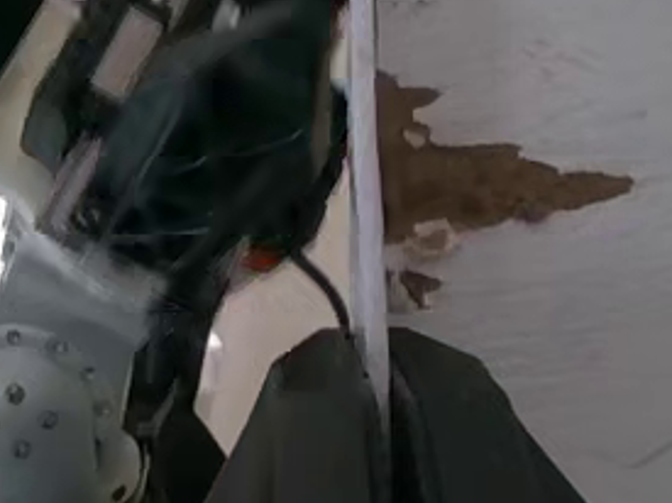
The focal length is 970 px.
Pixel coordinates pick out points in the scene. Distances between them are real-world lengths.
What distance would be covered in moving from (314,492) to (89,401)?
212 millimetres

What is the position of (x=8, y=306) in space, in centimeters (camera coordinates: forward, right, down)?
(25.5, -8.8, 1.5)

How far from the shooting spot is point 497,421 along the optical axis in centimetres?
7.6

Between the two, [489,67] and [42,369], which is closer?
[489,67]

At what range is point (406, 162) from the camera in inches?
4.71

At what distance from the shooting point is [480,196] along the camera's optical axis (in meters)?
0.122

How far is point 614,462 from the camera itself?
0.113 meters

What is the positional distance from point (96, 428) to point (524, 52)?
7.33 inches

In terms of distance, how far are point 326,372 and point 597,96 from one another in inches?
2.75

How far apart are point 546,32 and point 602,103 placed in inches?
0.48

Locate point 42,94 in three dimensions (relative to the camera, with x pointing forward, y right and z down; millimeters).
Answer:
(192, -59, -32)

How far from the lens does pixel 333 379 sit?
0.080 m

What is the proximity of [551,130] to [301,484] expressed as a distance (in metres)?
0.075

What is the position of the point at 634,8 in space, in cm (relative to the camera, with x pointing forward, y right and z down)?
(13.7, 4.1, -3.4)

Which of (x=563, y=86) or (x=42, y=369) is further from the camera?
(x=42, y=369)

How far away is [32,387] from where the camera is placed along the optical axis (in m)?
0.258

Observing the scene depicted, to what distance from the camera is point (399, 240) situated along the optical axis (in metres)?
0.116

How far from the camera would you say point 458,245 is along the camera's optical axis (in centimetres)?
11.8

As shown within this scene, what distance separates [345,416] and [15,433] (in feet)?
0.687

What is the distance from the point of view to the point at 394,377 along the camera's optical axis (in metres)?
0.082
